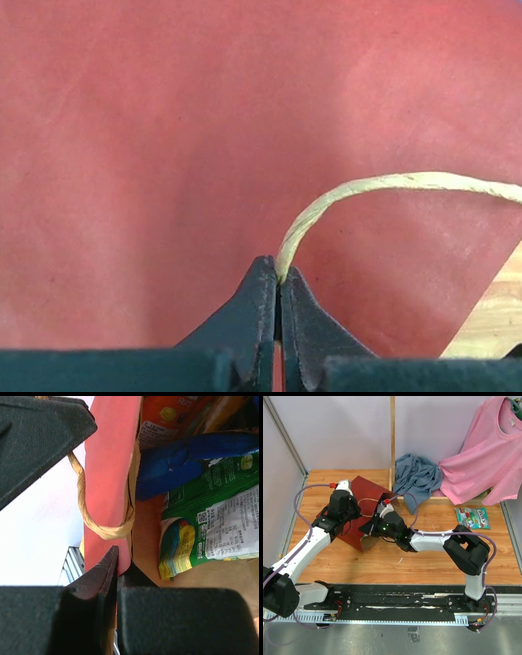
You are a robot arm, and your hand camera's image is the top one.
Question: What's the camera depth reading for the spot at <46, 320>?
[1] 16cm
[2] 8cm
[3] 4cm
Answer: 1

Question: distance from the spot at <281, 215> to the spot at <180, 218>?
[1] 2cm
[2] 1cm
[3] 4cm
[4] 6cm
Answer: 3

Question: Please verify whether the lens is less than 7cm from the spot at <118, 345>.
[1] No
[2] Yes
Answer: 1

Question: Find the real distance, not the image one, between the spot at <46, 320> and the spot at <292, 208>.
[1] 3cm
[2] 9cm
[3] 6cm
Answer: 2

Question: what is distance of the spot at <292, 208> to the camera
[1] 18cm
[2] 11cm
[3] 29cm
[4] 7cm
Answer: 1

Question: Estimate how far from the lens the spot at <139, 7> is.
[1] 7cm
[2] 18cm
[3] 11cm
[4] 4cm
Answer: 2

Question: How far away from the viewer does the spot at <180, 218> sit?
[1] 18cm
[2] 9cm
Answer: 1

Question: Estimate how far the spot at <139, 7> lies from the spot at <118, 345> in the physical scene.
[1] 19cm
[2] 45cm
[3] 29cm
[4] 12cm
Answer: 4

